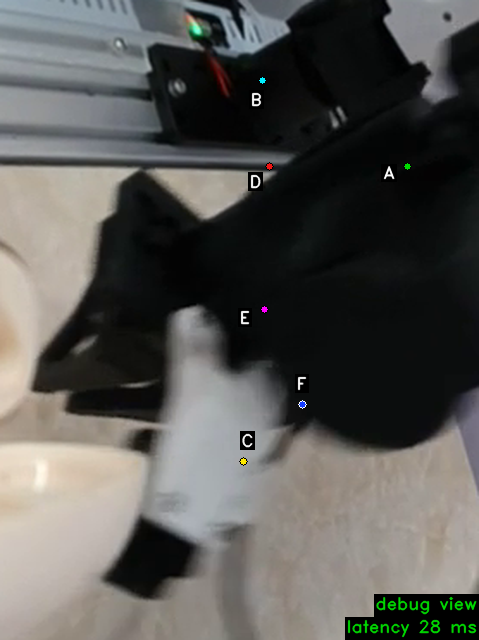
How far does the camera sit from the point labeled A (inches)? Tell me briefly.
Roughly 10.0 inches from the viewpoint.
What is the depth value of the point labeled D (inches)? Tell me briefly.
Roughly 25.2 inches from the viewpoint.
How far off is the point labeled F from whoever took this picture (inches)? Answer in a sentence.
I'd estimate 9.0 inches.
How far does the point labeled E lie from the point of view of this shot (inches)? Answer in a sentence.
The camera is 8.6 inches from the point labeled E.
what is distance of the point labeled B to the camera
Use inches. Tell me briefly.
23.5 inches.
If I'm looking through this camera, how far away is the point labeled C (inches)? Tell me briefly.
About 11.5 inches.
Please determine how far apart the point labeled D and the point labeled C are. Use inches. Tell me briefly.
roughly 15.0 inches
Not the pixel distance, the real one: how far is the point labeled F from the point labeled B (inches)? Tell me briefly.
Looks like 16.3 inches.
